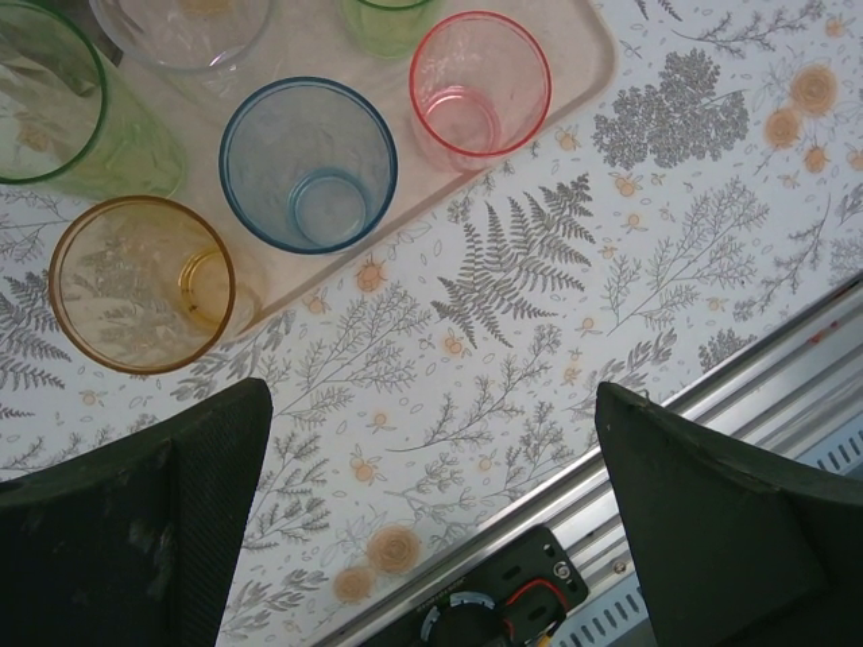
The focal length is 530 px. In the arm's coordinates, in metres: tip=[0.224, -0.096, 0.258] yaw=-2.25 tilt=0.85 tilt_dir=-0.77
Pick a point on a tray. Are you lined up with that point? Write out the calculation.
Tray: pixel (306, 41)
Where the gripper would land if lowered vertically: (401, 341)
Offset right in the picture ≈ -0.069 m
Offset up in the picture ≈ 0.218 m
Picture right, in the arm's axes = (cos(yaw), sin(yaw)) = (cos(-2.25), sin(-2.25)) = (-0.628, -0.778)
Picture up, in the arm's axes = (-sin(yaw), cos(yaw)) = (0.778, -0.628)
Move = offset right * picture right + offset up * picture up = -0.069 * (-0.628, -0.778) + 0.218 * (0.778, -0.628) = (0.213, -0.083) m
New position = tip + move = (0.224, -0.096) + (0.213, -0.083) = (0.437, -0.179) m
Length of the move = sqrt(0.213^2 + (-0.083)^2) = 0.229 m
Lined up (within 0.02 m)? 0.229 >= 0.02, so no
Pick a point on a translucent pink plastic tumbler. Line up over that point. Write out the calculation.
Translucent pink plastic tumbler: pixel (480, 74)
Where the gripper would land if lowered vertically: (401, 341)
Offset right in the picture ≈ 0.057 m
Offset up in the picture ≈ 0.194 m
Picture right, in the arm's axes = (cos(yaw), sin(yaw)) = (cos(-2.25), sin(-2.25)) = (-0.628, -0.778)
Picture up, in the arm's axes = (-sin(yaw), cos(yaw)) = (0.778, -0.628)
Move = offset right * picture right + offset up * picture up = 0.057 * (-0.628, -0.778) + 0.194 * (0.778, -0.628) = (0.115, -0.166) m
New position = tip + move = (0.224, -0.096) + (0.115, -0.166) = (0.339, -0.262) m
Length of the move = sqrt(0.115^2 + (-0.166)^2) = 0.202 m
Lined up before moving (within 0.02 m)? 0.202 >= 0.02, so no
